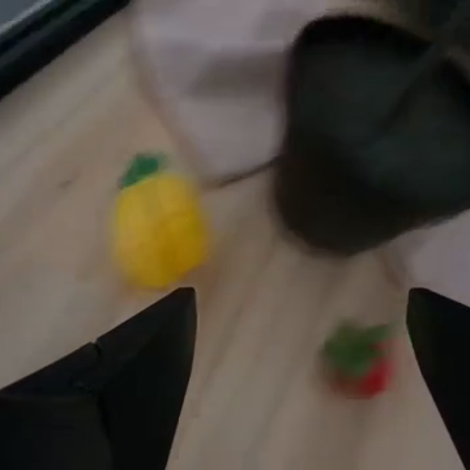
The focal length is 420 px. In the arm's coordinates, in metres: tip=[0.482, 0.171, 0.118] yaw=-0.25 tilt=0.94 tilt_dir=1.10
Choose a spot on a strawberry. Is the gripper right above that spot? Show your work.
Strawberry: pixel (358, 363)
Going straight down, the gripper lands at: (219, 401)
Gap right in the picture: about 0.063 m
Gap up in the picture: about 0.017 m
Picture right, in the arm's axes = (cos(yaw), sin(yaw)) = (cos(-0.25), sin(-0.25)) = (0.969, -0.247)
Picture up, in the arm's axes = (-sin(yaw), cos(yaw)) = (0.247, 0.969)
Move = gap right * picture right + gap up * picture up = 0.063 * (0.969, -0.247) + 0.017 * (0.247, 0.969) = (0.065, 0.001) m
Goal = tip + move = (0.482, 0.171) + (0.065, 0.001) = (0.547, 0.172) m
Length of the move = sqrt(0.065^2 + 0.001^2) = 0.065 m
Lined up (within 0.02 m)? 0.065 >= 0.02, so no
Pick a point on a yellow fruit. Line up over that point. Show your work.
Yellow fruit: pixel (158, 229)
Going straight down, the gripper lands at: (219, 401)
Gap right in the picture: about -0.041 m
Gap up in the picture: about 0.065 m
Picture right, in the arm's axes = (cos(yaw), sin(yaw)) = (cos(-0.25), sin(-0.25)) = (0.969, -0.247)
Picture up, in the arm's axes = (-sin(yaw), cos(yaw)) = (0.247, 0.969)
Move = gap right * picture right + gap up * picture up = -0.041 * (0.969, -0.247) + 0.065 * (0.247, 0.969) = (-0.024, 0.073) m
Goal = tip + move = (0.482, 0.171) + (-0.024, 0.073) = (0.458, 0.244) m
Length of the move = sqrt((-0.024)^2 + 0.073^2) = 0.077 m
Lined up already (within 0.02 m)? 0.077 >= 0.02, so no
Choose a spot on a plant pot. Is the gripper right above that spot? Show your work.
Plant pot: pixel (393, 144)
Going straight down, the gripper lands at: (219, 401)
Gap right in the picture: about 0.057 m
Gap up in the picture: about 0.098 m
Picture right, in the arm's axes = (cos(yaw), sin(yaw)) = (cos(-0.25), sin(-0.25)) = (0.969, -0.247)
Picture up, in the arm's axes = (-sin(yaw), cos(yaw)) = (0.247, 0.969)
Move = gap right * picture right + gap up * picture up = 0.057 * (0.969, -0.247) + 0.098 * (0.247, 0.969) = (0.079, 0.081) m
Goal = tip + move = (0.482, 0.171) + (0.079, 0.081) = (0.561, 0.252) m
Length of the move = sqrt(0.079^2 + 0.081^2) = 0.113 m
Lined up (within 0.02 m)? 0.113 >= 0.02, so no
